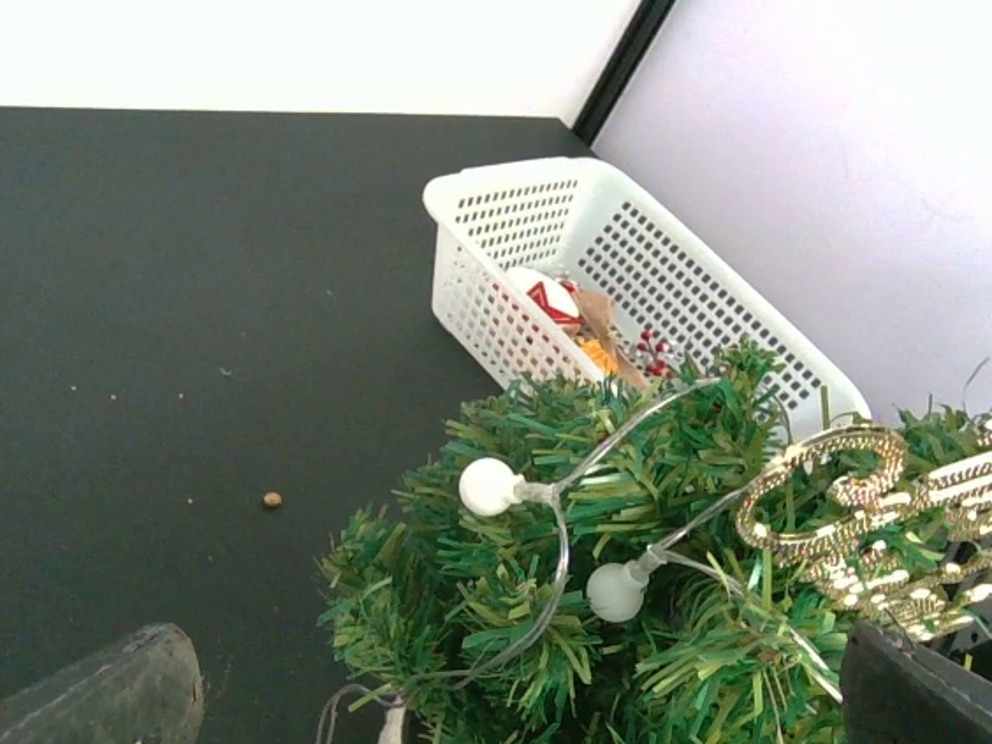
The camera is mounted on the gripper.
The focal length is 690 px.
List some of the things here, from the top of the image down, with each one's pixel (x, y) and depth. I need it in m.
1. white plastic basket: [583, 218]; 0.671 m
2. red berry decoration: [655, 352]; 0.646 m

